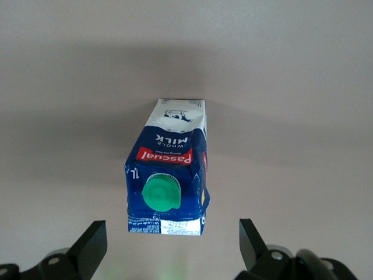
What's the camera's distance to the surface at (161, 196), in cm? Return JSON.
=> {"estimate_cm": 19.4}
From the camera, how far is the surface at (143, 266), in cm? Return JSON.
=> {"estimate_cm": 53.2}
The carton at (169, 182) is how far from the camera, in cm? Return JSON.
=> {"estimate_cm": 19.0}
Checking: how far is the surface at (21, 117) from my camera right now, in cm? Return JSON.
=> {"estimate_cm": 37.9}
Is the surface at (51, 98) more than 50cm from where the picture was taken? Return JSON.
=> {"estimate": false}
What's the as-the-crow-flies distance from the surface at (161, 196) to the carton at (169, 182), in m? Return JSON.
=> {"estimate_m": 0.015}
